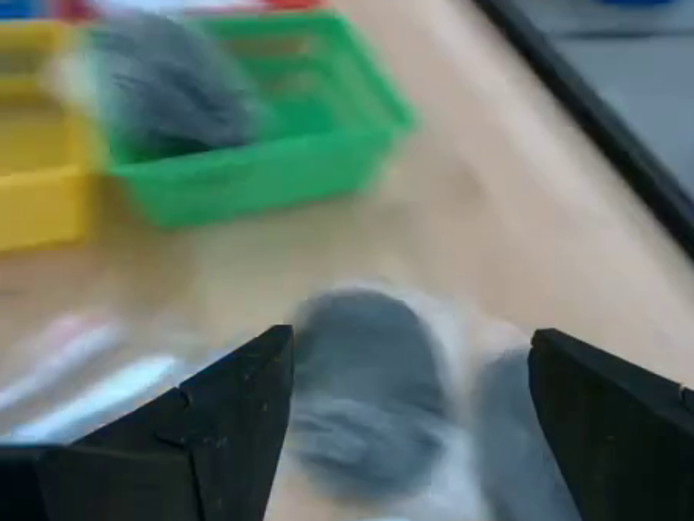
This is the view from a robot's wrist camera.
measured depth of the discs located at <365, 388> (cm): 21.5
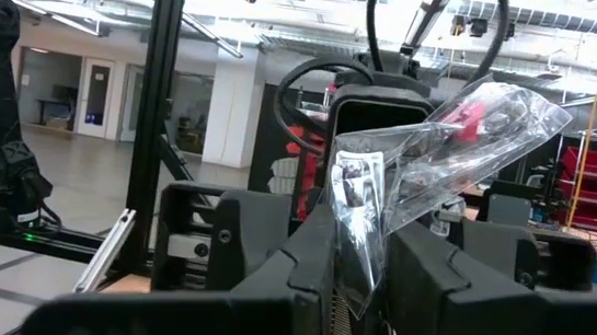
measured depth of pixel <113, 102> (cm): 492.0
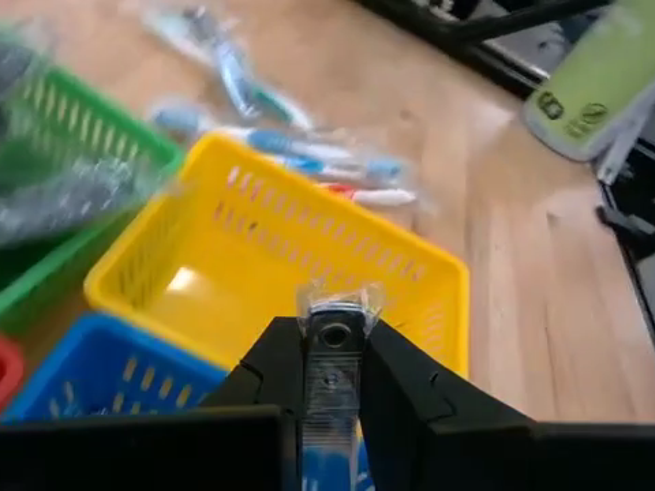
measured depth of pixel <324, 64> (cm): 43.7
